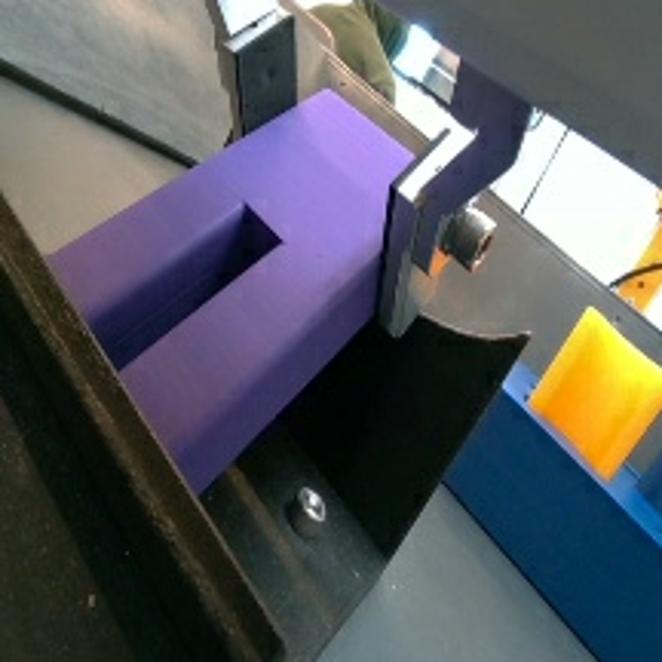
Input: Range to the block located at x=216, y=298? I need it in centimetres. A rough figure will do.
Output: It's roughly 10 centimetres from the lens.
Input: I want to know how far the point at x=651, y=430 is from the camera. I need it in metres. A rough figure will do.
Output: 0.49 metres from the camera.
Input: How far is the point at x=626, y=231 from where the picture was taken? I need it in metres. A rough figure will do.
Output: The depth is 2.58 metres.
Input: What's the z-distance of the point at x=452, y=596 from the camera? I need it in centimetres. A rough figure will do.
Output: It's roughly 18 centimetres from the lens.
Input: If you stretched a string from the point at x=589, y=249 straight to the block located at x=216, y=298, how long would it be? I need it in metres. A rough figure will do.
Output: Looks like 2.92 metres.
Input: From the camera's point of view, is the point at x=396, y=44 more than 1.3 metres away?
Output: yes
